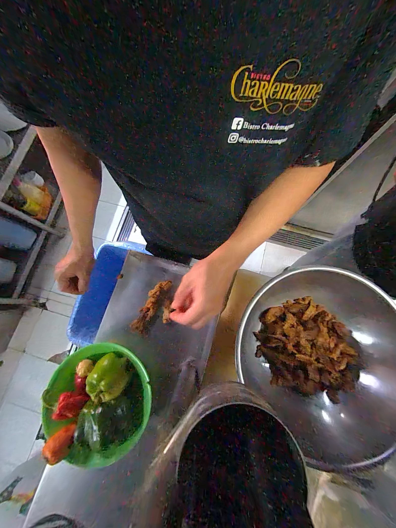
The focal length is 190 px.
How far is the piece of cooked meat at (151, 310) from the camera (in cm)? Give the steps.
Opposite edges: (171, 280), (141, 334)
Actual size ~ 16.2 cm
Size in pixels = sqrt((171 - 141)**2 + (334 - 280)**2) = 62 px
Distance = focal length * actual size / size in pixels = 190 * 16.2 / 62 = 49.6 cm
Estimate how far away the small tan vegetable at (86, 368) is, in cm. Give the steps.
Opposite edges: (85, 359), (85, 377)
Actual size ~ 3.9 cm
Size in pixels = 377 - 359 = 18 px
Distance = focal length * actual size / size in pixels = 190 * 3.9 / 18 = 41.2 cm
